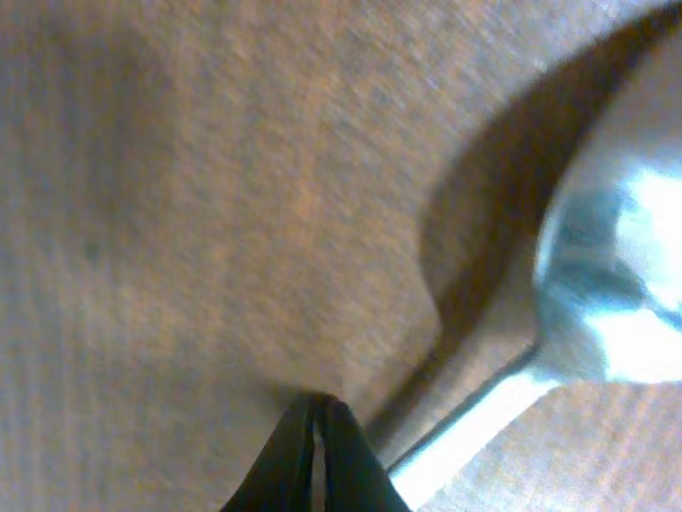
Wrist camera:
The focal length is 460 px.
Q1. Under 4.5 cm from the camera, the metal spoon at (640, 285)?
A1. No.

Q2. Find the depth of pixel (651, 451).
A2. 9.1 cm.

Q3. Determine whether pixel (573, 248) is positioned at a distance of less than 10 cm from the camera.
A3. Yes.

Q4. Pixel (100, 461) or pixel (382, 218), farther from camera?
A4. Pixel (100, 461).

